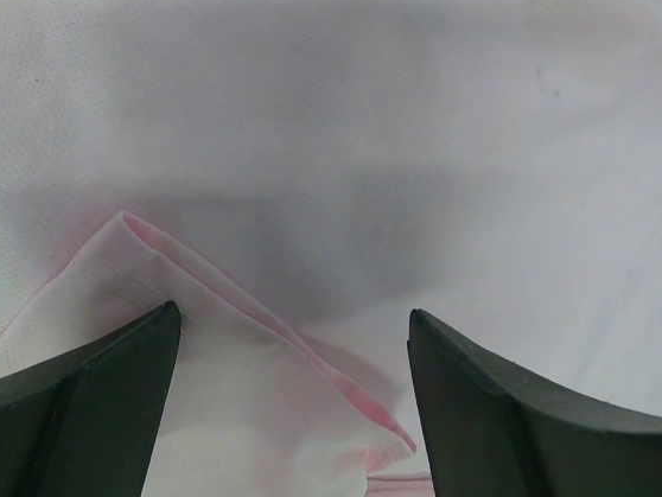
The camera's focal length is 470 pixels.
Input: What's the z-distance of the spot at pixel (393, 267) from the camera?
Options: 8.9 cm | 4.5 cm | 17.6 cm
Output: 17.6 cm
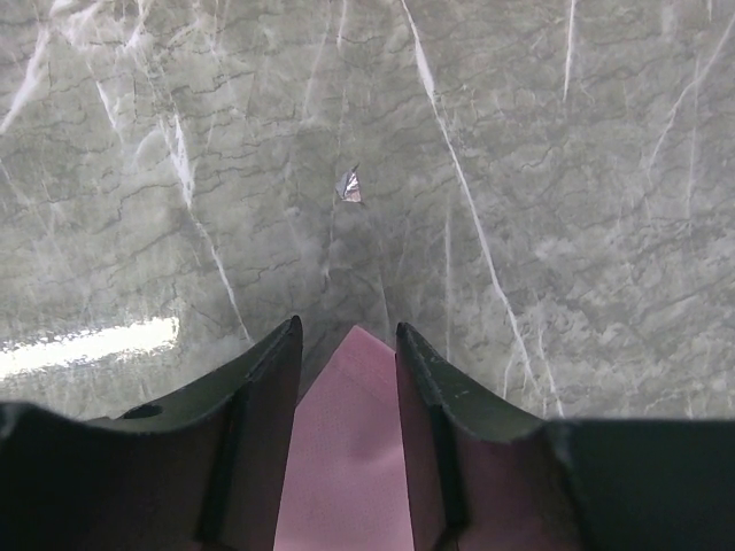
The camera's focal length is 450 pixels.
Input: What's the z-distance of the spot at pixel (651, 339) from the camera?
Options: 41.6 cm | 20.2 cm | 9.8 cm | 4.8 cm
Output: 20.2 cm
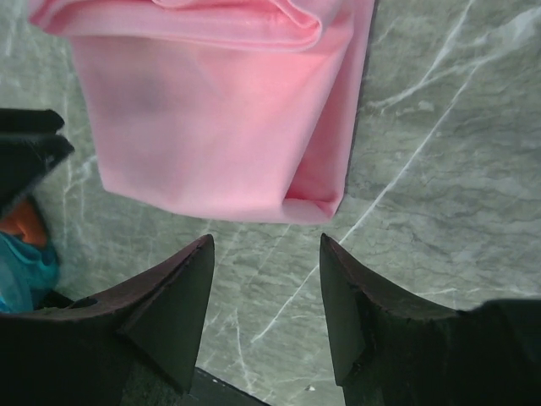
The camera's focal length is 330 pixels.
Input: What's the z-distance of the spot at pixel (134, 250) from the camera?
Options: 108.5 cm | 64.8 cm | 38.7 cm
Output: 38.7 cm
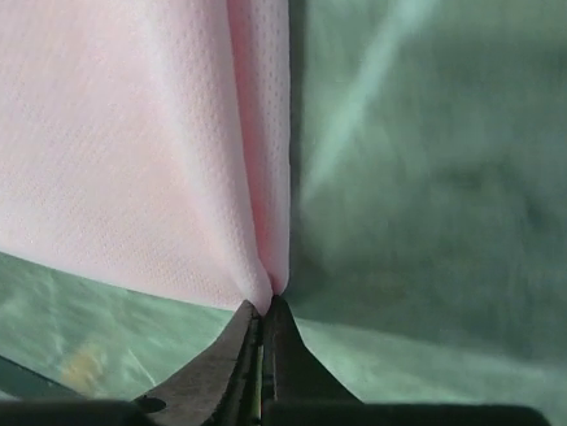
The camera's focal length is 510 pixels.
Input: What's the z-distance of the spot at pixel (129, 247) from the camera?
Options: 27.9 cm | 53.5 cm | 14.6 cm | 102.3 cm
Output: 14.6 cm
